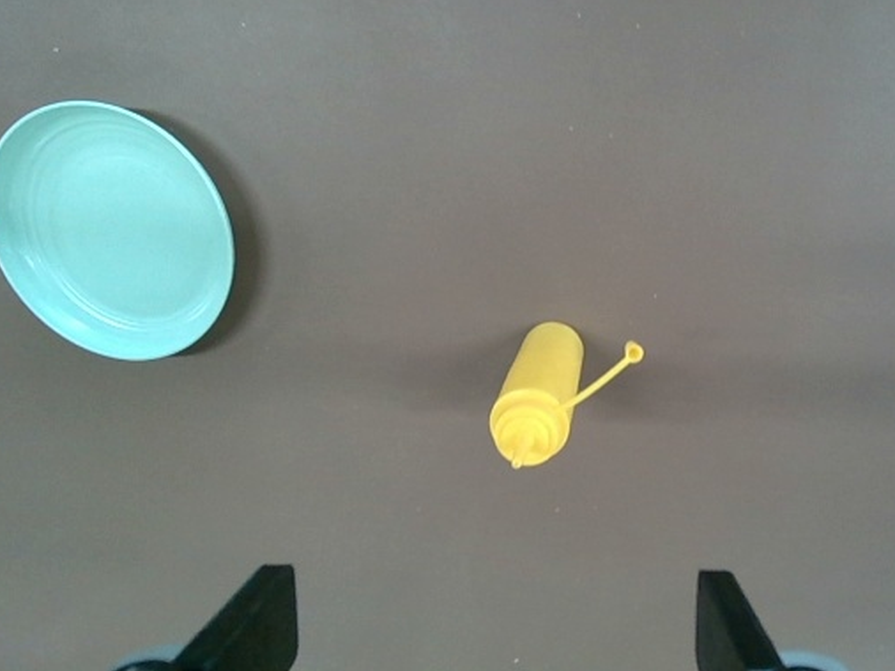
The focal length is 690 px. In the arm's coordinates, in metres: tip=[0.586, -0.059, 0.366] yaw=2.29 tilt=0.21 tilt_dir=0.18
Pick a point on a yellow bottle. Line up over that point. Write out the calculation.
Yellow bottle: at (533, 411)
Spot straight below the gripper: (580, 273)
Offset right in the image ≈ -0.019 m
Offset up in the image ≈ -0.050 m
Image right, in the arm's axes = (cos(yaw), sin(yaw)) = (cos(2.29), sin(2.29)) = (-0.659, 0.752)
Image up, in the arm's axes = (-sin(yaw), cos(yaw)) = (-0.752, -0.659)
Move = offset right · image right + offset up · image up = -0.019 · (-0.659, 0.752) + (-0.050) · (-0.752, -0.659) = (0.050, 0.019) m
New position = tip + move = (0.586, -0.059) + (0.050, 0.019) = (0.636, -0.040) m
Distance to move = √(0.050² + 0.019²) = 0.053 m
Lined up already (within 0.02 m)? 0.053 ≥ 0.02, so no
